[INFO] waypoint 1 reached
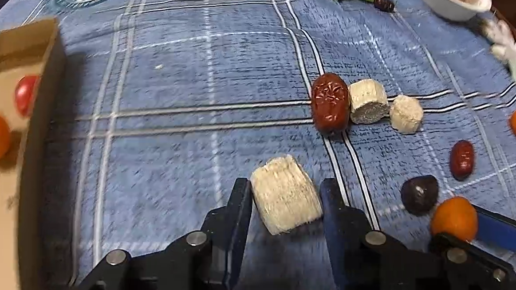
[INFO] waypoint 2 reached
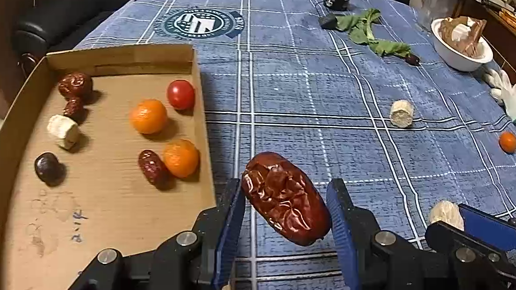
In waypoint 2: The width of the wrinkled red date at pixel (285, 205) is 2.4 cm.
